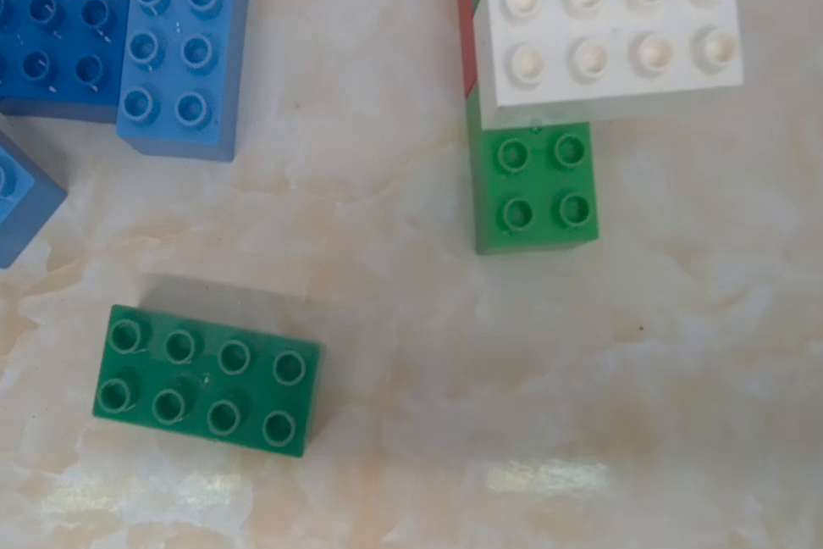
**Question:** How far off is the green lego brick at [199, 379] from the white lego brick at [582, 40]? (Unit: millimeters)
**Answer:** Best guess: 140 millimeters.

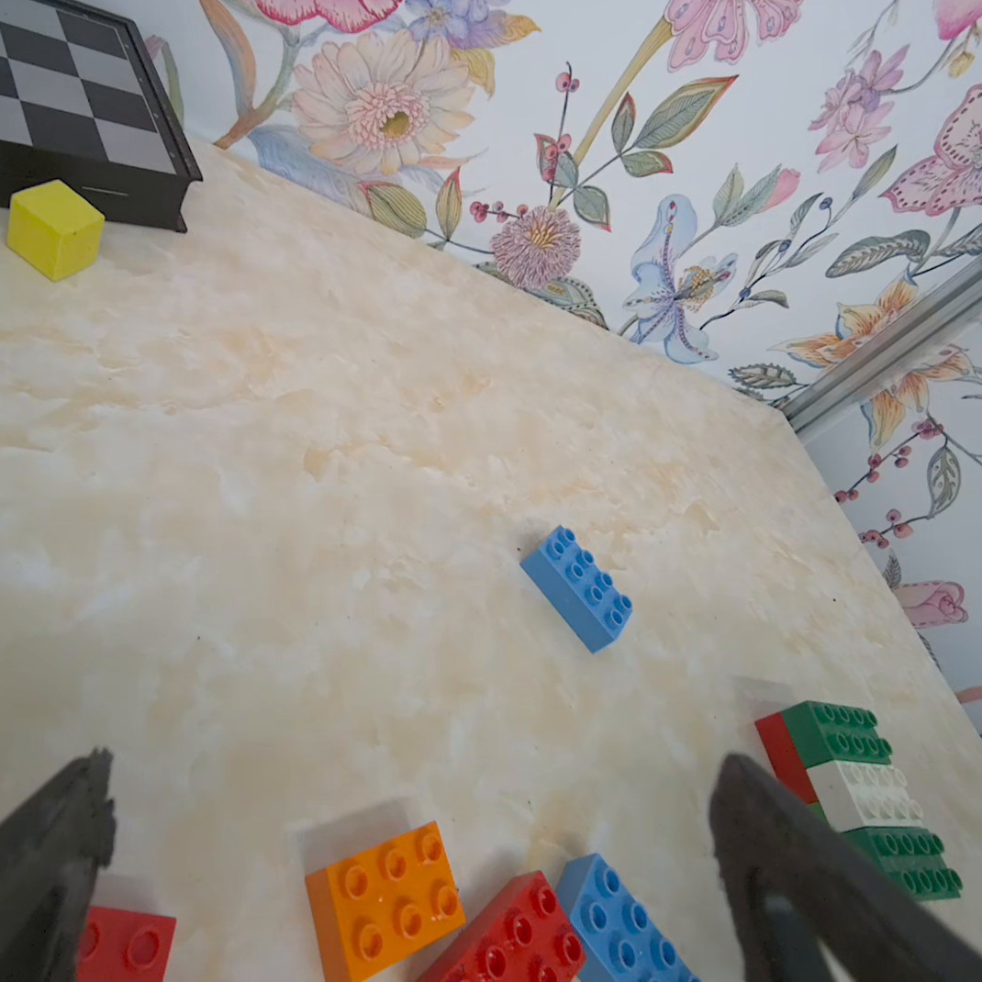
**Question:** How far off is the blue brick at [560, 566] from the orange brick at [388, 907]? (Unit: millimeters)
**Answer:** Best guess: 191 millimeters.

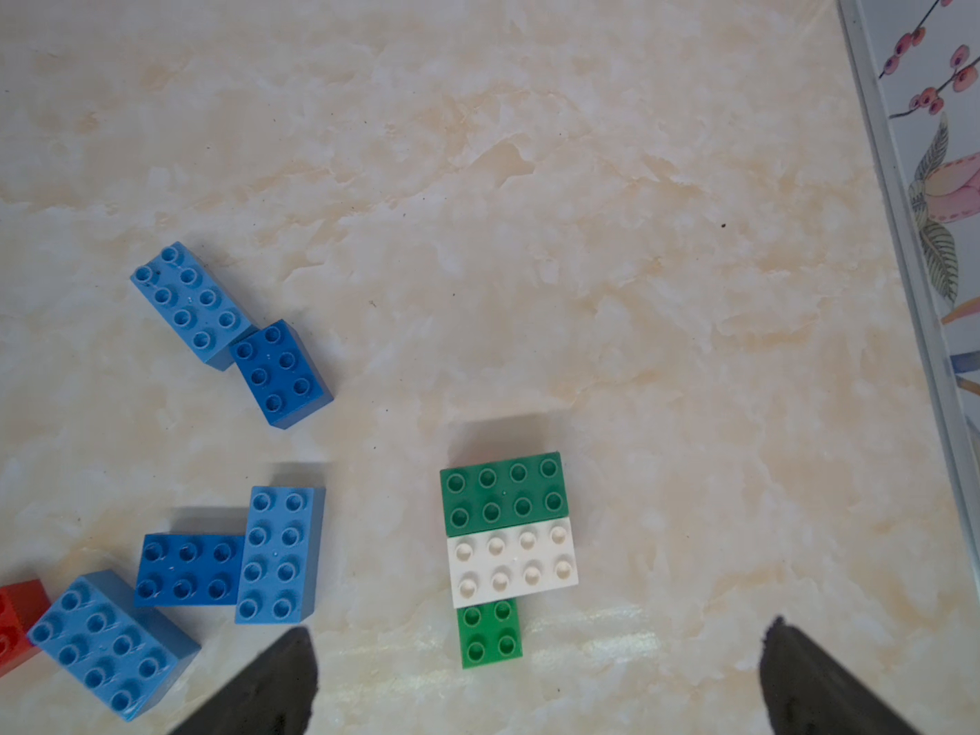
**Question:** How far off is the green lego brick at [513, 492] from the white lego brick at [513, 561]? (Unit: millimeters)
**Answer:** Best guess: 32 millimeters.

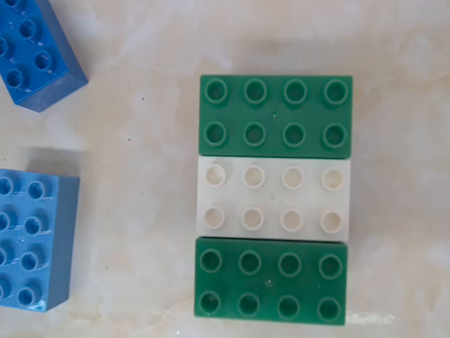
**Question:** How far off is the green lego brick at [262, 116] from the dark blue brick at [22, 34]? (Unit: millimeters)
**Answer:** Best guess: 123 millimeters.

